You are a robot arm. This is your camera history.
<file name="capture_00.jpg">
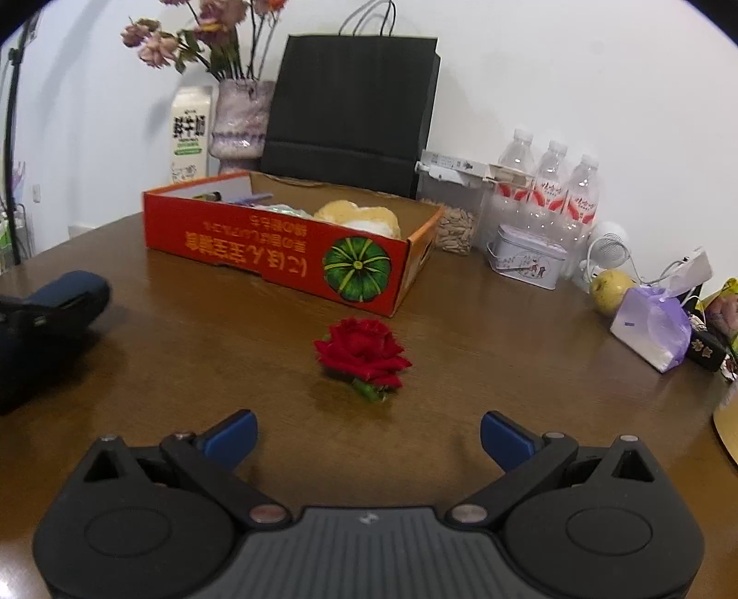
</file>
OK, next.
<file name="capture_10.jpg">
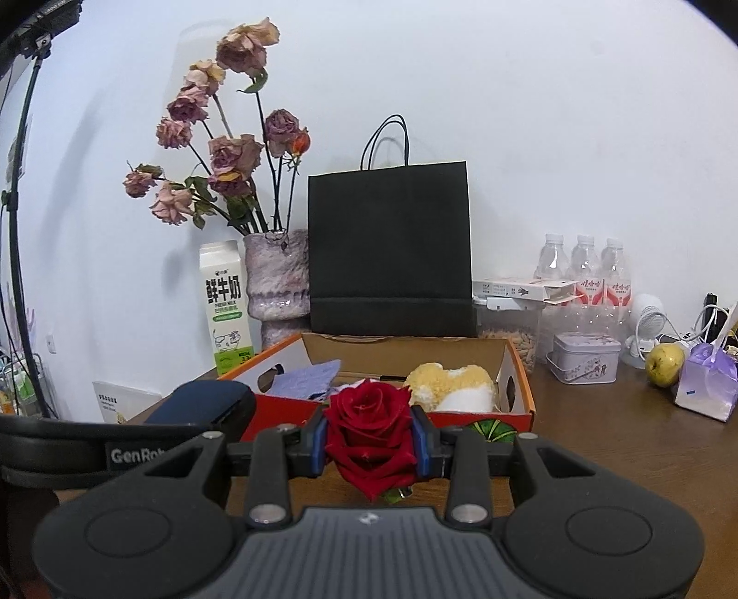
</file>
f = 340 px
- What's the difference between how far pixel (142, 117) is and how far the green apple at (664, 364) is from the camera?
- by 11 inches
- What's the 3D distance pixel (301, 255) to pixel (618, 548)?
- Estimated: 22 inches.
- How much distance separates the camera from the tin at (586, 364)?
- The tin at (586, 364) sits about 17 inches away.
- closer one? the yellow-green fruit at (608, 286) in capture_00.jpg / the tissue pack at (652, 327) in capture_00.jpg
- Looks like the tissue pack.
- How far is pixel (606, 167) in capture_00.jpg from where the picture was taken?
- 18 inches.
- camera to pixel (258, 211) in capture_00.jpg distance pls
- That's 11 inches.
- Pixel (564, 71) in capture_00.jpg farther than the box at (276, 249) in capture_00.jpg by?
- By about 3 inches.
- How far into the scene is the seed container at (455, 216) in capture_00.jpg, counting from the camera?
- It's roughly 19 inches from the lens.
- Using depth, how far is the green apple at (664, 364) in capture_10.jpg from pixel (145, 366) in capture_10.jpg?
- Best guess: 47 inches.
